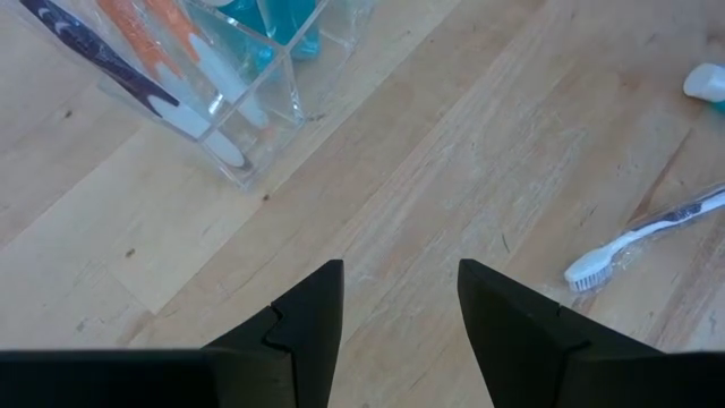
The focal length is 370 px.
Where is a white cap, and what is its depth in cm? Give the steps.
Location: (704, 86)
Edges: (704, 64), (704, 99)
Apparent span = 99 − 64 = 35 px
Real span ≈ 2.6 cm
Distance from the camera = focal length × real span ÷ apparent span = 370 × 2.6 ÷ 35 = 27.5 cm
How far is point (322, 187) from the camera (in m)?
0.232
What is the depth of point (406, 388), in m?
0.209
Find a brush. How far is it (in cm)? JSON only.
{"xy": [587, 273], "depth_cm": 22.2}
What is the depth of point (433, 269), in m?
0.226
